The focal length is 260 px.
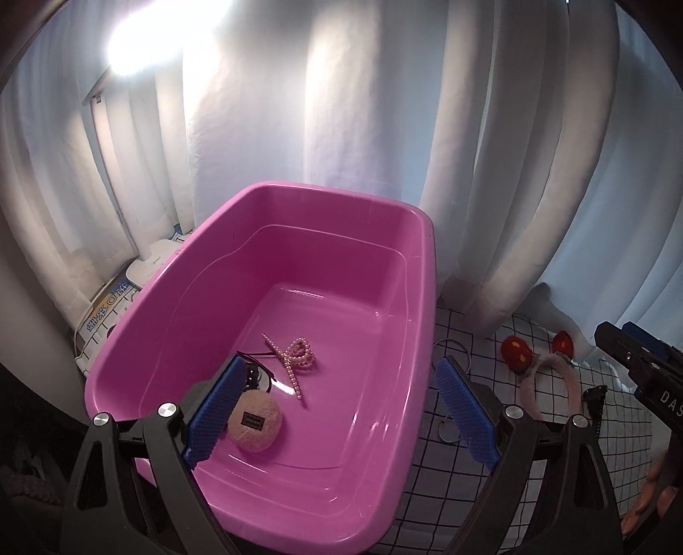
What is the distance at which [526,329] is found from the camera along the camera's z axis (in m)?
0.403

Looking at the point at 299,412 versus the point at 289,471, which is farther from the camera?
the point at 299,412

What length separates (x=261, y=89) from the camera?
299mm

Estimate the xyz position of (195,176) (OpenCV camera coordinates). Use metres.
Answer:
(-0.226, -0.172, 0.336)

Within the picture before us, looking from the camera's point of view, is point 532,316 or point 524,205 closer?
point 524,205

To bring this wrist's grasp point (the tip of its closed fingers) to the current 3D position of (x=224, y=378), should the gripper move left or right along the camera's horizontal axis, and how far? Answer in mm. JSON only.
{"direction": "left", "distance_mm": 44}

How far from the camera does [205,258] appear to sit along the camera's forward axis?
271 mm

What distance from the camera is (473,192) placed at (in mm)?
287

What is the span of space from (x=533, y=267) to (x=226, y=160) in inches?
18.15

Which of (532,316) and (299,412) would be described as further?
(532,316)

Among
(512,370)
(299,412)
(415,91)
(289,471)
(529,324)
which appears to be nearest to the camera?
(415,91)

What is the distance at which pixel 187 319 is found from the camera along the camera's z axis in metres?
0.254

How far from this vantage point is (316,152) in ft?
1.060

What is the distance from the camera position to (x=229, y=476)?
23.3 cm

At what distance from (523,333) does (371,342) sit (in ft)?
0.961

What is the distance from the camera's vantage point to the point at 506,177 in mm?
255

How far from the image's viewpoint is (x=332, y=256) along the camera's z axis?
1.259 feet

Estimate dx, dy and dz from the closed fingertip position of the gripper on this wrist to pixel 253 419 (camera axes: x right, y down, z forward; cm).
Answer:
(-10.1, 11.7, 13.1)

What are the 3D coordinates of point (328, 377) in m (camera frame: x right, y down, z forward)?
(-0.017, 0.124, 0.344)

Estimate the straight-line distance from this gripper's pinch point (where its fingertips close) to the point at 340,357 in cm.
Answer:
24.5

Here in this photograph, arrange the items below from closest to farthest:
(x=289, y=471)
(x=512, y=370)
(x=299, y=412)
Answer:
(x=289, y=471)
(x=299, y=412)
(x=512, y=370)

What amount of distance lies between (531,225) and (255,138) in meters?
0.415

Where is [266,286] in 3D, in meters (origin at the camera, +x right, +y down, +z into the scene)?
(-0.124, 0.000, 0.423)

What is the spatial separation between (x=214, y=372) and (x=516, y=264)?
1.417ft

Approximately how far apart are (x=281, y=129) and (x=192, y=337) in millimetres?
336

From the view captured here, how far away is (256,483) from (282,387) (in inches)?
5.45

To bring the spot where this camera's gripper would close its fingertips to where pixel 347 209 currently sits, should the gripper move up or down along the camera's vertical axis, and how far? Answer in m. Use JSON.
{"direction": "up", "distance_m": 0.134}
